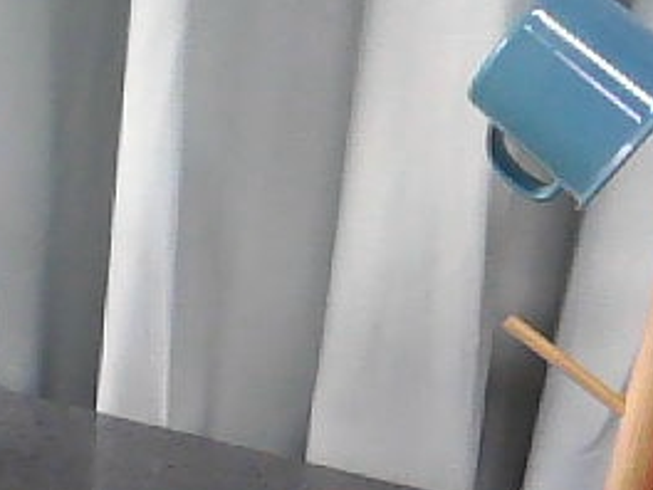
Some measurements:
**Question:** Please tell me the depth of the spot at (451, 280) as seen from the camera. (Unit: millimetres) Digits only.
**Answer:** 681

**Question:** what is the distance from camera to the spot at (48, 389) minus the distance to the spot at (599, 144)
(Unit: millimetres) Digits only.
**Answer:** 324

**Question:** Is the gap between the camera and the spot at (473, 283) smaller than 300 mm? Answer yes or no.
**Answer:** no

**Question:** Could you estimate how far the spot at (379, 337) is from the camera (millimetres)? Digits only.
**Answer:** 705

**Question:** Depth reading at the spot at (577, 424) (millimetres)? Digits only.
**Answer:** 684

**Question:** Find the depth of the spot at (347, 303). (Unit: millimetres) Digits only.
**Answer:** 709

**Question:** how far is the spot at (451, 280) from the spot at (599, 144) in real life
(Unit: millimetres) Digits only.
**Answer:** 221

